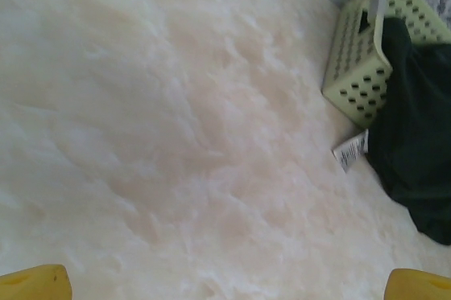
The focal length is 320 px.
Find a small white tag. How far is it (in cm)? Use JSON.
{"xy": [353, 149], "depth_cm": 36.2}
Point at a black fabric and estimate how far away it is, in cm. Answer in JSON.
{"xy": [428, 141], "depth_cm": 30.5}
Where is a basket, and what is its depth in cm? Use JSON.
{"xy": [357, 72], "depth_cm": 33.1}
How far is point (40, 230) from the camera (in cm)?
18.0
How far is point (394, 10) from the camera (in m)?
0.453
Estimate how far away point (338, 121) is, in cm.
37.6
